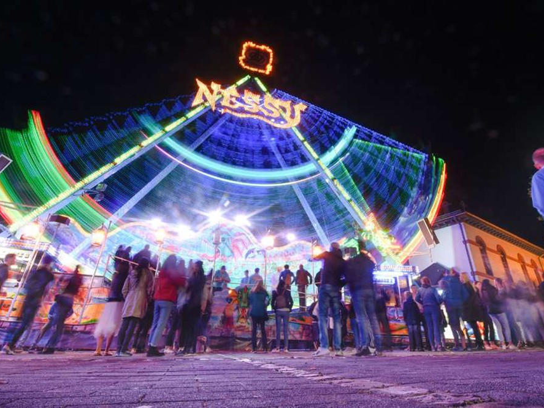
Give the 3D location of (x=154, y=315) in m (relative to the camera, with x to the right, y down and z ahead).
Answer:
(-2.02, 1.92, 5.50)

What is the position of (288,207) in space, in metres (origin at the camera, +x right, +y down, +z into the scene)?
(1.28, 0.27, 23.78)

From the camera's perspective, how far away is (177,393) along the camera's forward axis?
155cm

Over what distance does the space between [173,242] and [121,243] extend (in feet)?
6.69

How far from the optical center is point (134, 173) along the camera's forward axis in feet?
61.1

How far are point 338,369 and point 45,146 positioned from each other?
1468 centimetres

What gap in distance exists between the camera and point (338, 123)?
16.8 meters

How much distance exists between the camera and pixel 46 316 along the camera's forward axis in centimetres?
768

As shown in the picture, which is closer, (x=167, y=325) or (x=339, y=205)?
(x=167, y=325)

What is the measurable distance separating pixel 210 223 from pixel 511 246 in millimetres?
31154

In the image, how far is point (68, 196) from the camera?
11.7m

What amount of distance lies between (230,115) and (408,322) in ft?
48.0

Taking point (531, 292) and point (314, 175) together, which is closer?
point (531, 292)

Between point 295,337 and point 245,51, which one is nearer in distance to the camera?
point 295,337

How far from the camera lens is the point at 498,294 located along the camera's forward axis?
8289 millimetres

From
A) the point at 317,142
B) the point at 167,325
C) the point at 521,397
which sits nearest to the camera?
the point at 521,397

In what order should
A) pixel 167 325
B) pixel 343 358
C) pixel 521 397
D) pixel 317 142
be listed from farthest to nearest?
pixel 317 142
pixel 167 325
pixel 343 358
pixel 521 397

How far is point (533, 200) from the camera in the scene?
287 cm

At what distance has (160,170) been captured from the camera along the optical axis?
1832 cm

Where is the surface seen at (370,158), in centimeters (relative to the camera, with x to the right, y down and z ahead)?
(544, -252, 1708)

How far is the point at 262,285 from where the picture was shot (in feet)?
25.4

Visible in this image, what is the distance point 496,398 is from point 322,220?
20.2 metres

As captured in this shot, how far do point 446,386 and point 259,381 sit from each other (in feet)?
3.49
